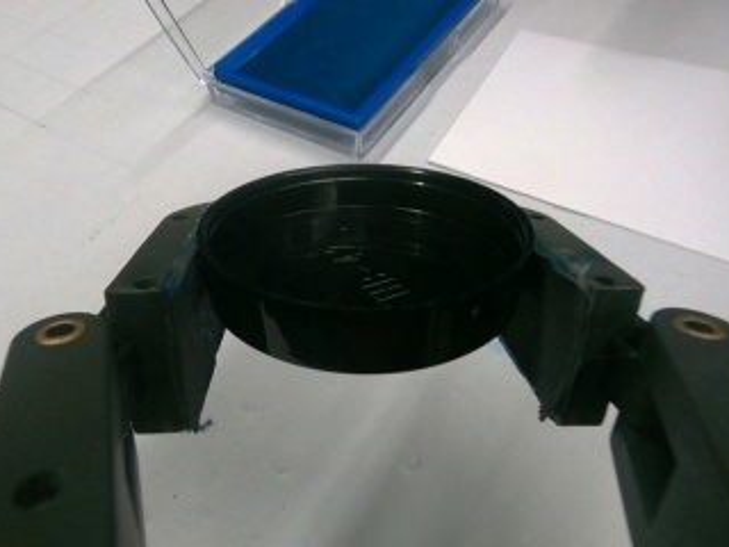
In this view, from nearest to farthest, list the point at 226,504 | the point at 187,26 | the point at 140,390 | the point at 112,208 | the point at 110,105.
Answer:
the point at 140,390
the point at 226,504
the point at 112,208
the point at 110,105
the point at 187,26

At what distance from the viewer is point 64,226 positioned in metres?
0.19

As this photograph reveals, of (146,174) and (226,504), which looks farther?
(146,174)

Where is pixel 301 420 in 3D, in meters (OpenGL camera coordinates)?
(-0.019, -0.043, -0.144)

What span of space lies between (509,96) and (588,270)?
17.7cm

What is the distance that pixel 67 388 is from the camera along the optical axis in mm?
57

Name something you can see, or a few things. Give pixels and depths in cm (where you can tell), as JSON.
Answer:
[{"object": "blue-lined clear plastic case", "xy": [347, 62]}, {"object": "white paper sheet", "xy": [643, 137], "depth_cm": 21.6}]

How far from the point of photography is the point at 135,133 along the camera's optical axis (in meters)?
0.22

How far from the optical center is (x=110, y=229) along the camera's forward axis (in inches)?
7.46

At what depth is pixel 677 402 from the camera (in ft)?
0.20

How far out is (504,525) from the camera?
0.422ft

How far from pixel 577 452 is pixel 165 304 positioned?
12.0 centimetres

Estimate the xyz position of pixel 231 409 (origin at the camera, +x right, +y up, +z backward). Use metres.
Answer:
(-0.040, -0.041, -0.146)

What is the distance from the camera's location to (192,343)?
7.8 centimetres

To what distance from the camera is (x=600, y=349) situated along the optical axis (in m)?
0.08

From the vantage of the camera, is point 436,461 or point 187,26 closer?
point 436,461

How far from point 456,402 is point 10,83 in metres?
0.28

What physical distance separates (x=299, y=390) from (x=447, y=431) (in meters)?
0.04
